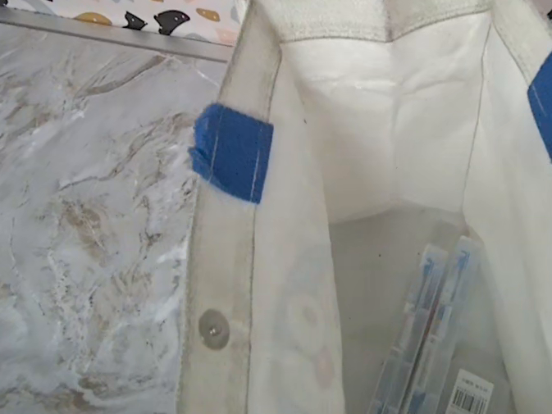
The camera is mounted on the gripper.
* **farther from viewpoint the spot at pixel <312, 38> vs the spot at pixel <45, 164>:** spot at pixel <45, 164>
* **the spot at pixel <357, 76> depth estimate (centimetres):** 30.3
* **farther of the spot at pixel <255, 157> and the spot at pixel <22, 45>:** spot at pixel <22, 45>
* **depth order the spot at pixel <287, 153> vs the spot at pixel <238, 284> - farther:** spot at pixel <287, 153>
